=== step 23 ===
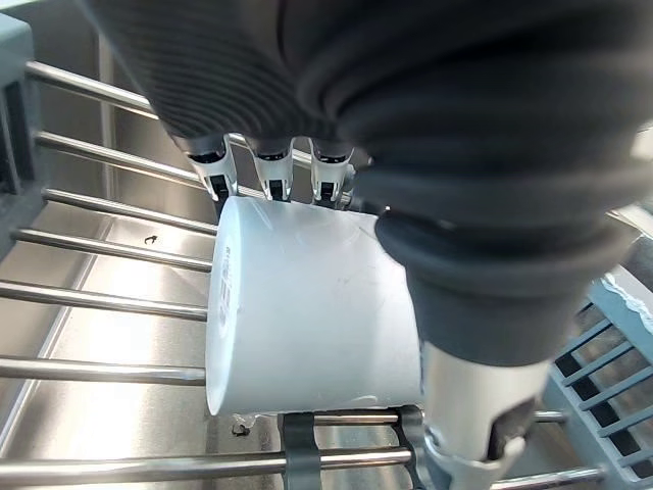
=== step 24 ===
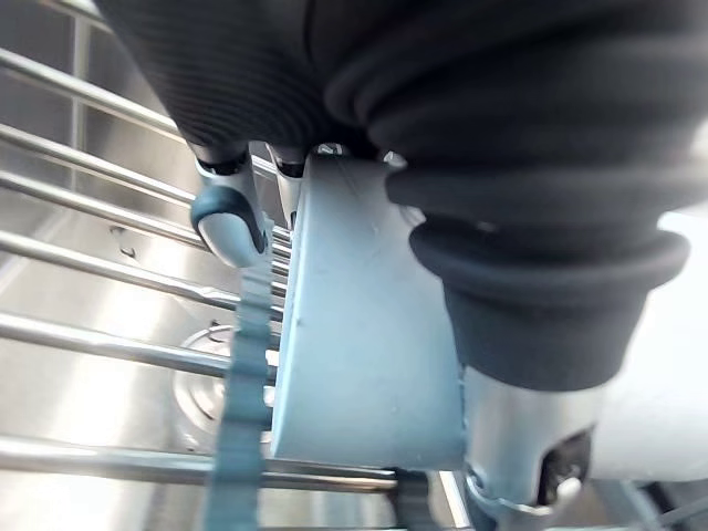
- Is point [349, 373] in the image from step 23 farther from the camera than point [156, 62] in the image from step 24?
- yes
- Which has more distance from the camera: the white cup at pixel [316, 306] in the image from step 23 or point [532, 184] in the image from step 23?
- the white cup at pixel [316, 306] in the image from step 23
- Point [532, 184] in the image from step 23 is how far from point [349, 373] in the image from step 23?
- ~9.3 cm
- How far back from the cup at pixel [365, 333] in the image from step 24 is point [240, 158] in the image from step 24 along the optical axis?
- ~2.7 cm
